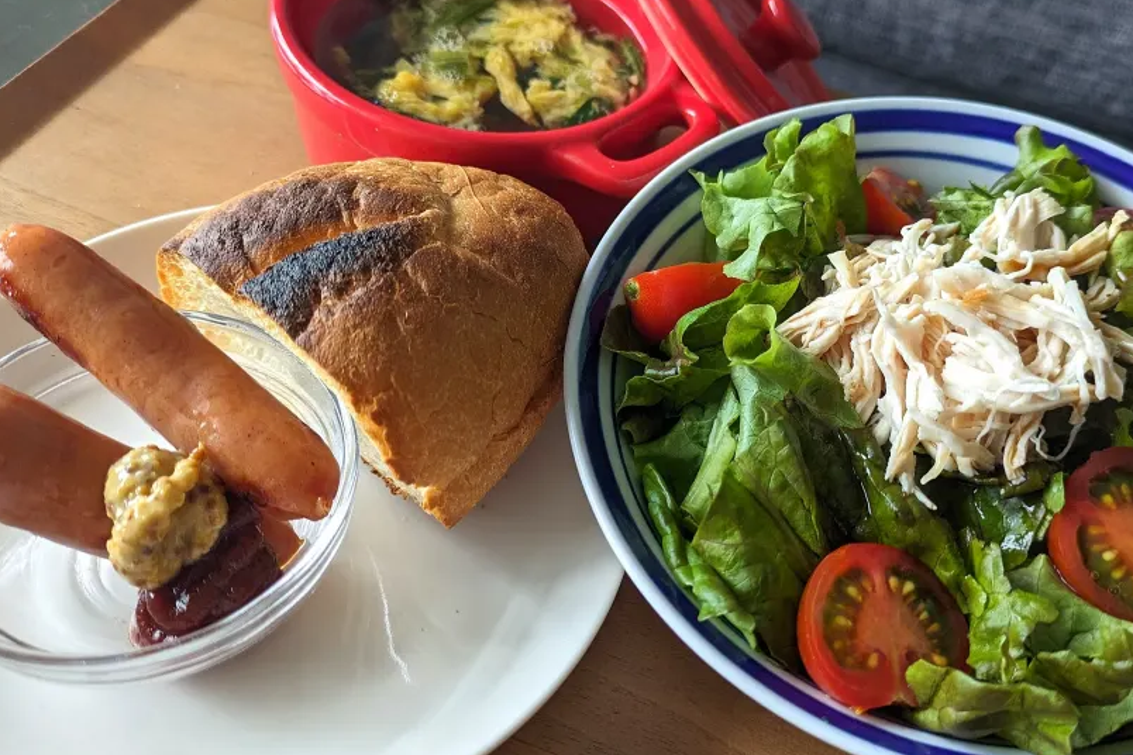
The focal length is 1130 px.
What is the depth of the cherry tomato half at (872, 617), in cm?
25.2
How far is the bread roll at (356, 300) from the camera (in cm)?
26.9
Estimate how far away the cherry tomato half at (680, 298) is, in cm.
29.2
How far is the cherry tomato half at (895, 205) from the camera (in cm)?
32.7
